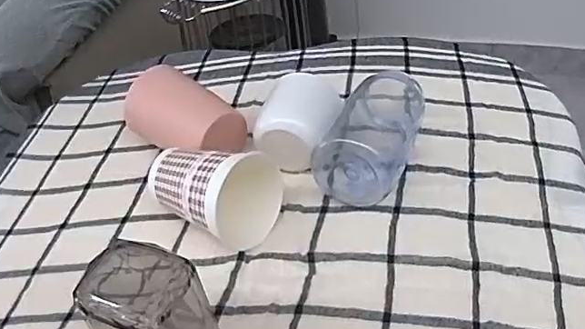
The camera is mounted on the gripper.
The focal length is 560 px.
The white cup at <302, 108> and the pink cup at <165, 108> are 12.3 centimeters apart.
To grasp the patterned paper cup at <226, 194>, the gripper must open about 6.0 centimeters.
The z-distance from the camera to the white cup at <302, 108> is 44.8 centimeters.
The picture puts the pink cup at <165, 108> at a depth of 45.9 centimeters.
